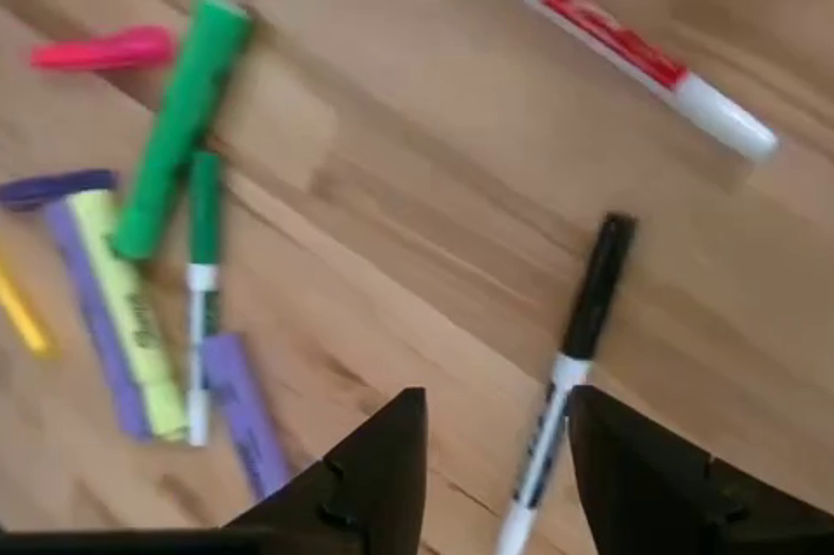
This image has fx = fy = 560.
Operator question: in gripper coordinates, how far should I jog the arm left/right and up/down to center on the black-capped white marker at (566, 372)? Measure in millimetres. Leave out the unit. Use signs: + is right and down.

(28, 29)

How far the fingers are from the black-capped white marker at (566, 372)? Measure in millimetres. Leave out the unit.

84

